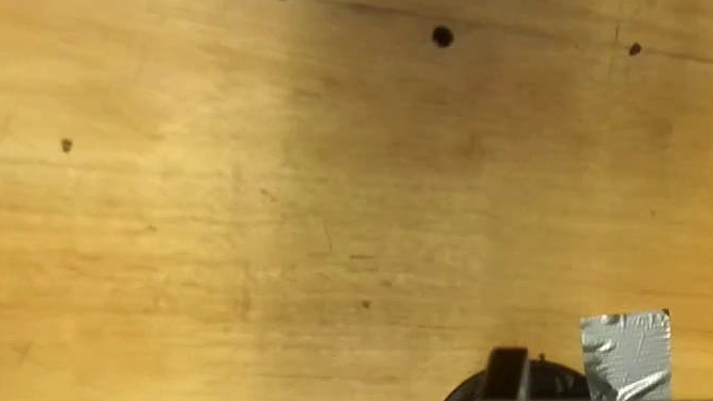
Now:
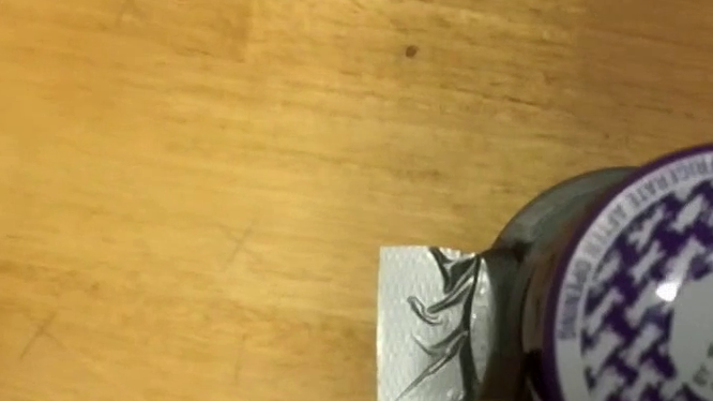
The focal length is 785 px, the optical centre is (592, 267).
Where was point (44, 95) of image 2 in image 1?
[114, 360]
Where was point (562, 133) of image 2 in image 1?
[473, 344]
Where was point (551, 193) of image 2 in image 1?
[468, 383]
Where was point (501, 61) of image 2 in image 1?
[429, 304]
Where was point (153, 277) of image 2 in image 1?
out of view
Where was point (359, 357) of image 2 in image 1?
out of view
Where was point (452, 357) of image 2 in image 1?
out of view
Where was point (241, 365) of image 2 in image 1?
out of view
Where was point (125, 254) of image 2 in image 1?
out of view
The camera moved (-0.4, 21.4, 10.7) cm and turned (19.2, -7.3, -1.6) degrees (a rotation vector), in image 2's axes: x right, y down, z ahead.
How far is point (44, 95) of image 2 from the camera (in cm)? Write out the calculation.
Match in image 1: (114, 360)
Lens distortion: small
With the camera's turn undone = (114, 360) rotated by (-19.2, 7.3, 1.6) degrees = (199, 619)
Disparity in y = 619 - 95 = 524 px
Pixels from centre = 619 - 267 = 352 px
Depth = (focal length * move down - pixels from centre * move ahead) / disparity = (785 * 21.4 - 352 * 10.7) / 524 = (16799 - 3766.4) / 524 = 13032.6 / 524 = 24.9 cm
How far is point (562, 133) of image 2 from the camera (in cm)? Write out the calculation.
Match in image 1: (473, 344)
Lens distortion: small
With the camera's turn undone = (473, 344) rotated by (-19.2, 7.3, 1.6) degrees = (562, 625)
Disparity in y = 625 - 133 = 492 px
Pixels from centre = 625 - 267 = 358 px
Depth = (focal length * move down - pixels from centre * move ahead) / disparity = (785 * 21.4 - 358 * 10.7) / 492 = (16799 - 3830.6) / 492 = 12968.4 / 492 = 26.4 cm
